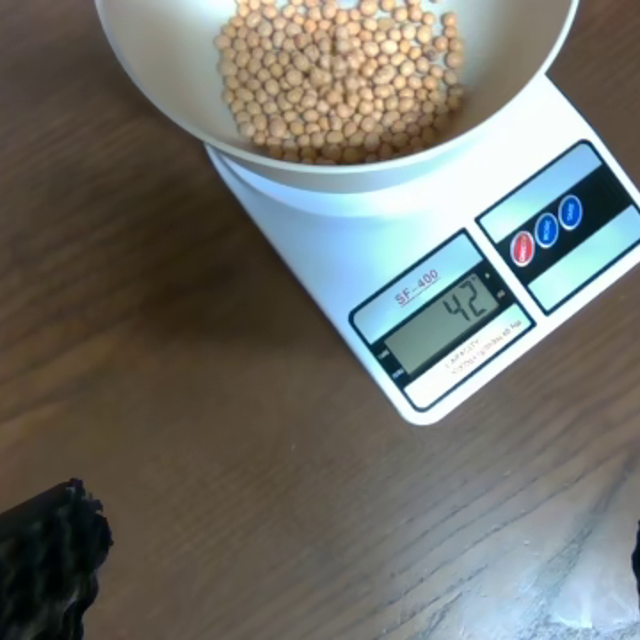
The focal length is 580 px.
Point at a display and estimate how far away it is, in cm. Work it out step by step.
Location: (464, 304)
Opposite edges: (396, 356), (486, 289)
Apparent size = sqrt((486 - 396)^2 + (356 - 289)^2) = 112 px
Real size: about 5.1 cm
Depth = focal length * real size / apparent size = 580 * 5.1 / 112 = 26.4 cm
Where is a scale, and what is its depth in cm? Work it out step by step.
Location: (464, 256)
Opposite edges: (312, 294), (568, 100)
Apparent size = sqrt((568 - 312)^2 + (294 - 100)^2) = 321 px
Real size: about 15.2 cm
Depth = focal length * real size / apparent size = 580 * 15.2 / 321 = 27.5 cm
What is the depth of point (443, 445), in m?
0.27
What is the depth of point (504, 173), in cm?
26.6
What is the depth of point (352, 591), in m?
0.25
